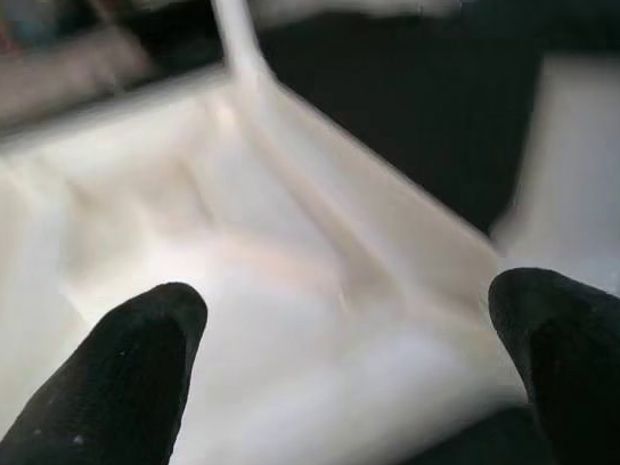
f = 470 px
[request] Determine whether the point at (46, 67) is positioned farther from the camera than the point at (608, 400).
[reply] yes
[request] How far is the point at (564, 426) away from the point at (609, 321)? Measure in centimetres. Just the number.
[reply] 1.8
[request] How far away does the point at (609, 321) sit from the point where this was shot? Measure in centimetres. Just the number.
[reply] 7.0
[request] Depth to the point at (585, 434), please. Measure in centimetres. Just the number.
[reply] 6.8
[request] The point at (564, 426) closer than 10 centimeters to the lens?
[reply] yes
